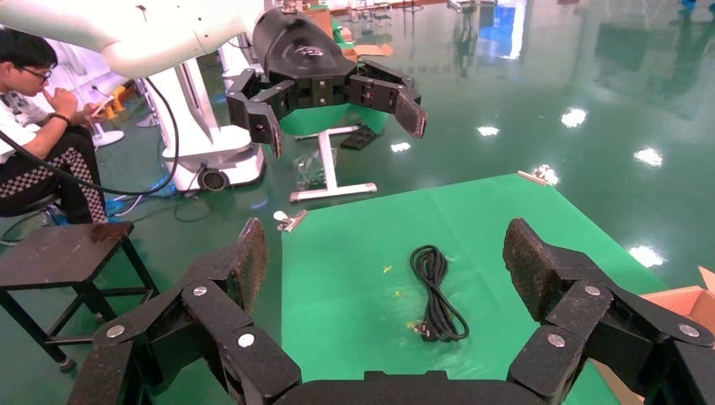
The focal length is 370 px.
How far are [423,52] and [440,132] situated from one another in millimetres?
1883

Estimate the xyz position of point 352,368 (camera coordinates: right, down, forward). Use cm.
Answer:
(-1.1, 22.0, 49.9)

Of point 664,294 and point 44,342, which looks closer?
point 664,294

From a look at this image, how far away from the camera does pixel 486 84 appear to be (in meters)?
3.12

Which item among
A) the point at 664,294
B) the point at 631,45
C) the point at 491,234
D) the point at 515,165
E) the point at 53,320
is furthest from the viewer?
the point at 631,45

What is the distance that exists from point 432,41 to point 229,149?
9.906 feet

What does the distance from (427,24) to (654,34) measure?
8.190 feet

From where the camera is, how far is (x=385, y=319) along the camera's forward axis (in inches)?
22.12

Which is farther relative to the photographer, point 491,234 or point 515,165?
point 515,165

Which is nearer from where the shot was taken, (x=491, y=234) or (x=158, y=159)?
(x=491, y=234)

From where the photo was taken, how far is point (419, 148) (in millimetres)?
2434

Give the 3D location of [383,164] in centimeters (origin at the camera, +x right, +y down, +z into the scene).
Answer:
(14.9, -26.9, 238.0)

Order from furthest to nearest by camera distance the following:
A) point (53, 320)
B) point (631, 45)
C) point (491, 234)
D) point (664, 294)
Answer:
point (631, 45) > point (53, 320) > point (491, 234) > point (664, 294)

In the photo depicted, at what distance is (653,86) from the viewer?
2.76 m

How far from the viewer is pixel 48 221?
2.17 metres

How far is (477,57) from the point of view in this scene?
3715mm

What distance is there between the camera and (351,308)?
0.58 m

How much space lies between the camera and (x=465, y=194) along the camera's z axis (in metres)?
0.83

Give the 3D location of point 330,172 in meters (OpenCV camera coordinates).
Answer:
(-0.181, -0.206, 2.232)

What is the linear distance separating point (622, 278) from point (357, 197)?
5.495 ft

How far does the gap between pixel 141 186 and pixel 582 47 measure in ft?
13.74

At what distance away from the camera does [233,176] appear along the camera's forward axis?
2.41 m

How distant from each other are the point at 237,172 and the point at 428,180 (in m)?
1.24
